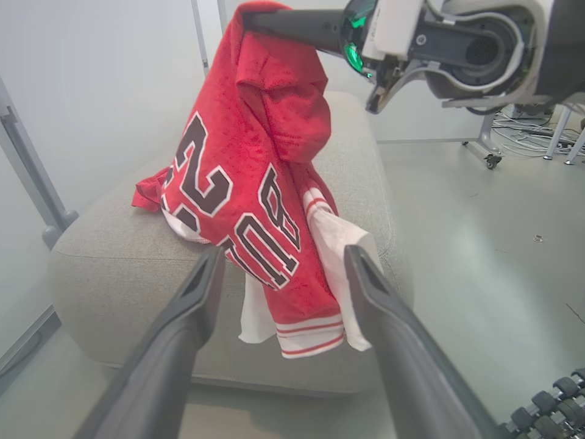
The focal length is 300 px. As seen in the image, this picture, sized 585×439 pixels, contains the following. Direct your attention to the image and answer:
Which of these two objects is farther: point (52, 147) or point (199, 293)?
point (52, 147)

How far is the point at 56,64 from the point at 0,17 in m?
0.145

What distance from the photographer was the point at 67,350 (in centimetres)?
66.4

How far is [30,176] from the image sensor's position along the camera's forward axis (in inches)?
25.35

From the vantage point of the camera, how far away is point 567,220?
3.133 ft

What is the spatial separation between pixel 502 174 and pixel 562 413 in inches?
44.29

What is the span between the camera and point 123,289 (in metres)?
0.408

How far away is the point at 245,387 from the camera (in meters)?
0.509

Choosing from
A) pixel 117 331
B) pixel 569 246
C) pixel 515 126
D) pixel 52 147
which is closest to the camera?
pixel 117 331

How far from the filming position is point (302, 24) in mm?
184

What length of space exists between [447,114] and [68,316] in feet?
4.867

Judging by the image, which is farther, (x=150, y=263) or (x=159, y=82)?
(x=159, y=82)

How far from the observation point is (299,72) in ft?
0.677

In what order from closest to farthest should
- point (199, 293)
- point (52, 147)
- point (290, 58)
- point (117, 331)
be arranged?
point (199, 293) < point (290, 58) < point (117, 331) < point (52, 147)

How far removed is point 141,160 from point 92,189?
0.809 feet

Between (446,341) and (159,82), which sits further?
(159,82)

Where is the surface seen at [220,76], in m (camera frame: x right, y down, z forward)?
(-0.051, -0.100, 0.207)

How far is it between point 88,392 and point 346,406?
0.502 metres

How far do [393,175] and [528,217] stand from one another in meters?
0.486

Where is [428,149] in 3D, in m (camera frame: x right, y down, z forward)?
(0.668, -0.341, 1.472)

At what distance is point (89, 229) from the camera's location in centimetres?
45.6

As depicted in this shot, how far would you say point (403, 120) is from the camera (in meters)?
1.355

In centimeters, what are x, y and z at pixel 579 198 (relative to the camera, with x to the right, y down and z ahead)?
(103.8, -7.6, 105.8)
